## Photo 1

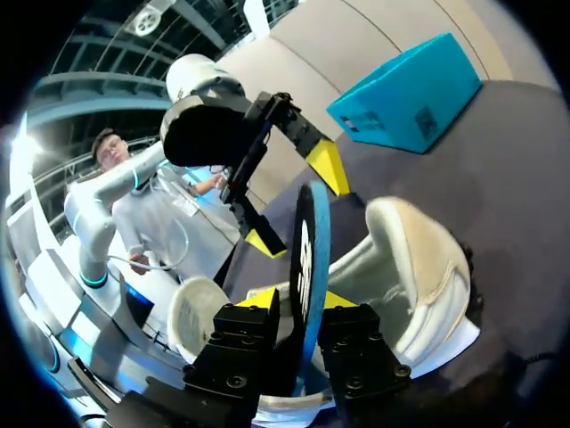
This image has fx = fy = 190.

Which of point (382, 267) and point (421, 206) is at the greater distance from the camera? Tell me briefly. The farther one is point (421, 206).
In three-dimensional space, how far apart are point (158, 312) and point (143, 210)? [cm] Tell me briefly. Close to 225.2 centimeters.
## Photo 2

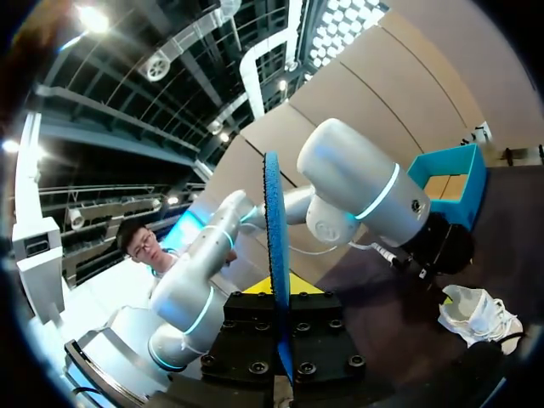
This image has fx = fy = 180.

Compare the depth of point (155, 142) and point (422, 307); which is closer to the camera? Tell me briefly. Point (422, 307), it seems.
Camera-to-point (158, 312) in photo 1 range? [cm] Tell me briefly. About 186.1 centimeters from the camera.
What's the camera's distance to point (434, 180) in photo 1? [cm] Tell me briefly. 20.1 centimeters, roughly.
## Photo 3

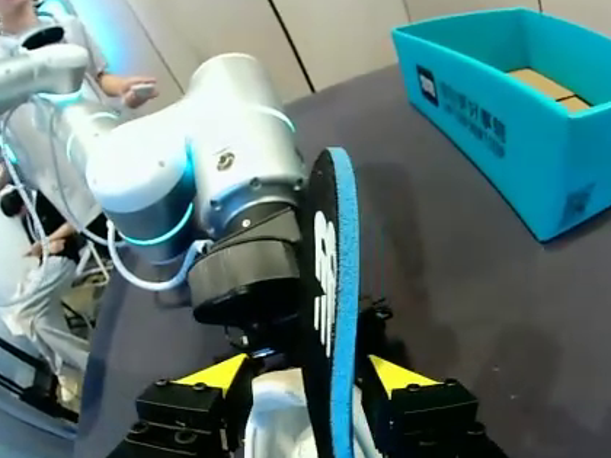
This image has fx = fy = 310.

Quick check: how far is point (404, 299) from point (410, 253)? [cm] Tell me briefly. About 5.1 centimeters, straight-line.
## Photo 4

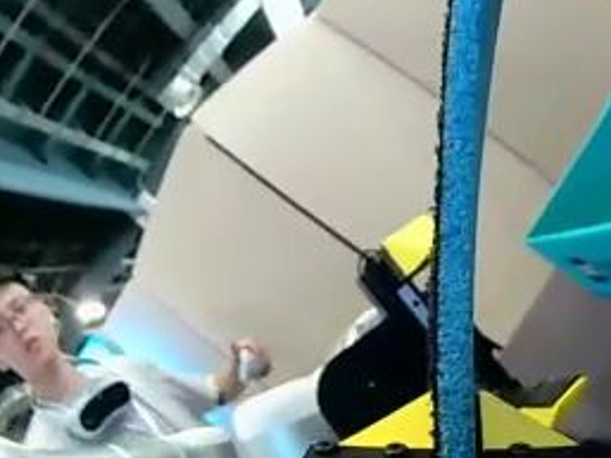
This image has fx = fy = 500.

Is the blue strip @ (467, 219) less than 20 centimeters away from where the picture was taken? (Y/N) Y
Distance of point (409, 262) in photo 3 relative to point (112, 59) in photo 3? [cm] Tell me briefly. Approximately 194.9 centimeters.
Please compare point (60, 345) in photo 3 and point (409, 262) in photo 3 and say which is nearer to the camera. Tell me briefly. Point (409, 262) in photo 3, by the look of it.
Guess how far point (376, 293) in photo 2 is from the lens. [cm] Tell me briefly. Roughly 53.3 centimeters.
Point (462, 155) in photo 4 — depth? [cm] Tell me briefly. It's roughly 7.5 centimeters from the lens.
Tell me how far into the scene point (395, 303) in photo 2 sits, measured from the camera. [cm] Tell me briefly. Close to 42.8 centimeters.
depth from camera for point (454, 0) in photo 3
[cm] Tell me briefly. Depth: 112.5 centimeters.
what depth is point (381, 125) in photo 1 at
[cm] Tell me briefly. It's roughly 30.5 centimeters from the lens.
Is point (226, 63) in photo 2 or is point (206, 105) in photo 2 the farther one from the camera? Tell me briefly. Point (206, 105) in photo 2 is farther.
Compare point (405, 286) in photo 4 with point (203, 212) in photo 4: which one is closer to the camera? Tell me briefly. Point (405, 286) in photo 4, I think.
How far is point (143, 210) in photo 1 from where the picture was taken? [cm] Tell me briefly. The depth is 61.3 centimeters.
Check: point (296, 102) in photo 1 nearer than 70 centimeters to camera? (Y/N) N
